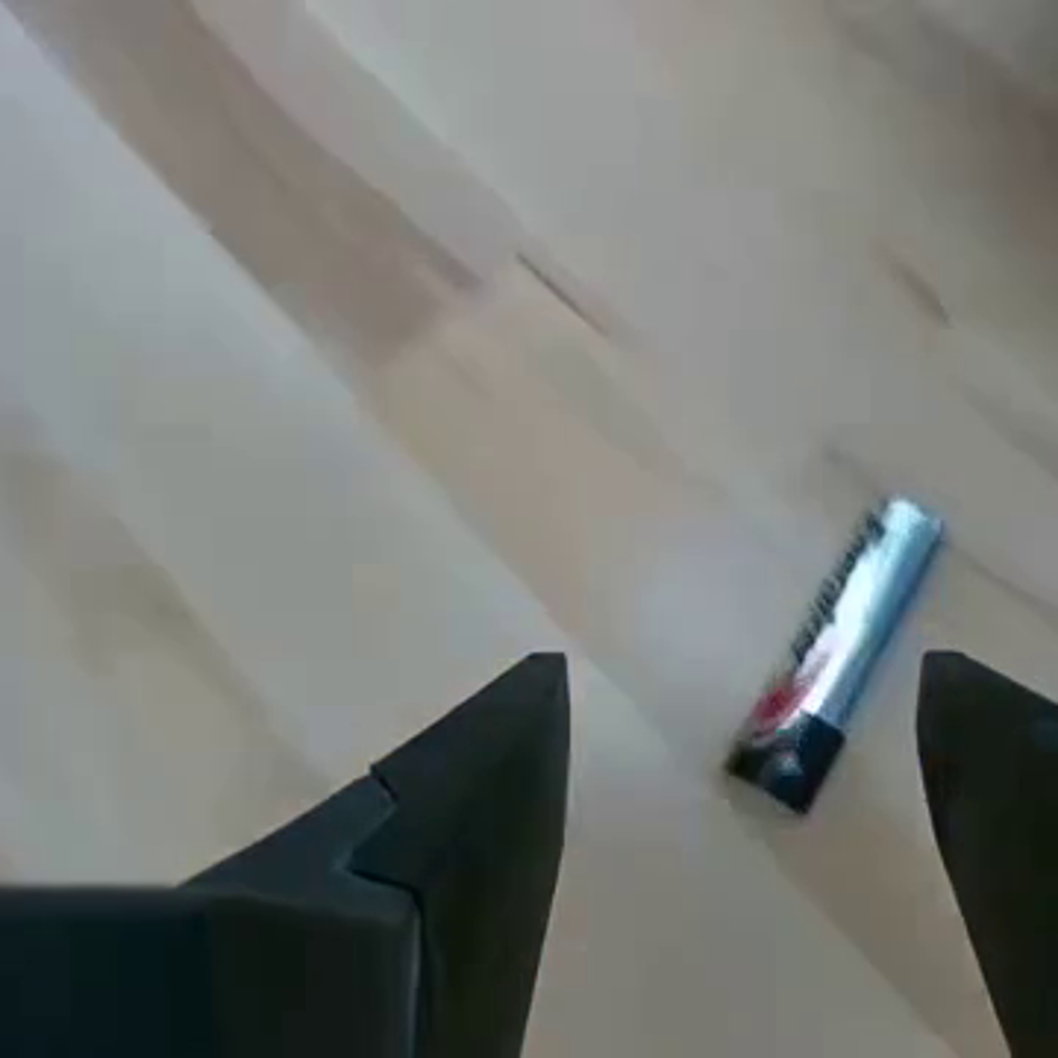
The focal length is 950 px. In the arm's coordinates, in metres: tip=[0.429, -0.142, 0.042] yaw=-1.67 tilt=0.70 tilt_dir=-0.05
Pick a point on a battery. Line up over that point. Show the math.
Battery: pixel (789, 745)
Going straight down, the gripper lands at: (730, 740)
Error right in the picture ≈ 0.008 m
Error up in the picture ≈ -0.001 m
Picture right, in the arm's axes = (cos(yaw), sin(yaw)) = (cos(-1.67), sin(-1.67)) = (-0.099, -0.995)
Picture up, in the arm's axes = (-sin(yaw), cos(yaw)) = (0.995, -0.099)
Move = error right * picture right + error up * picture up = 0.008 * (-0.099, -0.995) + (-0.001) * (0.995, -0.099) = (-0.002, -0.008) m
New position = tip + move = (0.429, -0.142) + (-0.002, -0.008) = (0.427, -0.150) m
Length of the move = sqrt((-0.002)^2 + (-0.008)^2) = 0.008 m
Lined up to begin with (within 0.02 m)? 0.008 < 0.02, so yes
